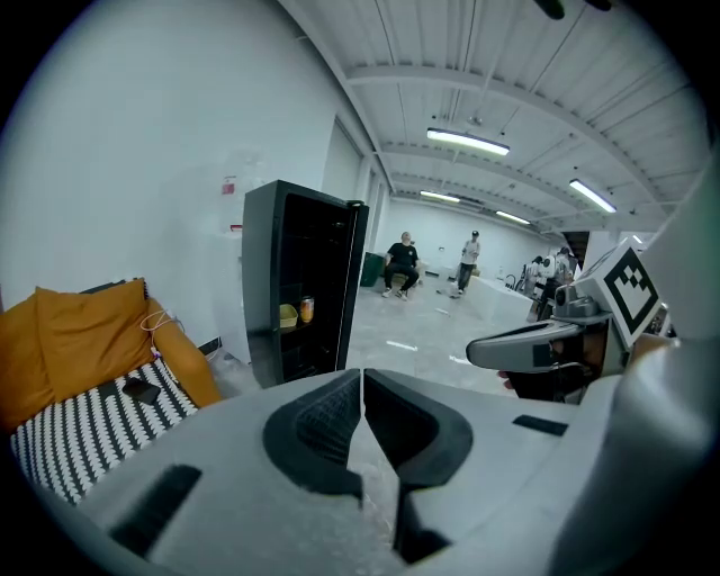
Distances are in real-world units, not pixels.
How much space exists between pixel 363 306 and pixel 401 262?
3.996ft

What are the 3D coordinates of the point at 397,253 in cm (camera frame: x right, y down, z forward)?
(69.6, -63.7, 307.9)

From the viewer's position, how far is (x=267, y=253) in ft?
1.627

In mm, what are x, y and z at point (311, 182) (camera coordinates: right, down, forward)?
(-502, -1078, 1544)

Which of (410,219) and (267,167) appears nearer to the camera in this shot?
(267,167)

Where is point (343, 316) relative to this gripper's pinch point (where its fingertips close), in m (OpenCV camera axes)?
(-0.089, 0.089, 0.717)

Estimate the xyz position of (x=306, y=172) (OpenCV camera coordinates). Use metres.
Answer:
(-0.523, -1.127, 1.434)

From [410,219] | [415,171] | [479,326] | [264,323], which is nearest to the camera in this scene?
[264,323]

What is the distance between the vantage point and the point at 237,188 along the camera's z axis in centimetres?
72.2

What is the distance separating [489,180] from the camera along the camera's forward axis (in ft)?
9.782

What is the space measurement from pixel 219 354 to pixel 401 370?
1.371 m

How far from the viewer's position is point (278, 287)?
534mm

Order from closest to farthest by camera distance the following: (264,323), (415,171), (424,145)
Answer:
(264,323) < (424,145) < (415,171)

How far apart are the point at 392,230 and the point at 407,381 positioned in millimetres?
5489

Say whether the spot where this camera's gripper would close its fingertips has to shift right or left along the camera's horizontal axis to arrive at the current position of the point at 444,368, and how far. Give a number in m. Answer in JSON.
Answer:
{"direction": "right", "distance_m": 0.726}

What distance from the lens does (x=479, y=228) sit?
4498 millimetres

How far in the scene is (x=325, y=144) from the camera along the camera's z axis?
1.556 metres

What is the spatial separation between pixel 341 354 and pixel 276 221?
736 mm

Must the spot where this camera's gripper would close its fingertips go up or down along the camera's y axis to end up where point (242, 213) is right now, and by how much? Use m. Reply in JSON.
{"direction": "up", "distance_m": 0.463}

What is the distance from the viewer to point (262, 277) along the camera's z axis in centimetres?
54.2

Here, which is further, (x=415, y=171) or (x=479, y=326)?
(x=415, y=171)

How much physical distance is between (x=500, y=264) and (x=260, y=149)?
619.9 centimetres

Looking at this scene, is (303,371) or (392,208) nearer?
(303,371)

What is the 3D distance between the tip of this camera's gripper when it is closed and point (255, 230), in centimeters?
63.9

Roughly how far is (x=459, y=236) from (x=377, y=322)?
4.433 metres

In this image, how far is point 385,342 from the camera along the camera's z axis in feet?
5.180

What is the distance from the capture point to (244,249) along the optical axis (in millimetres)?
644
